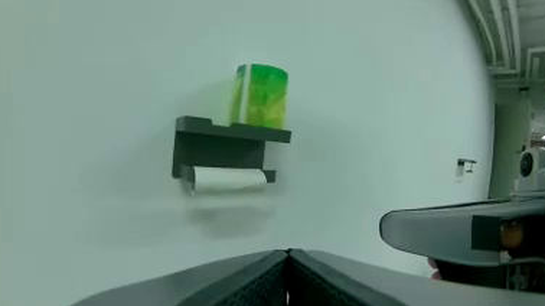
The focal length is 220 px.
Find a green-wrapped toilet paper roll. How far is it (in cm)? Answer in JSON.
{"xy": [258, 91], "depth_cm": 32.0}
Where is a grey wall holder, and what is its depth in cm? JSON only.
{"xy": [201, 142], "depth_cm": 35.7}
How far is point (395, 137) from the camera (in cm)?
72.8
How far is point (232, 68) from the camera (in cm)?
38.3
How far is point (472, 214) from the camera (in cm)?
8.8
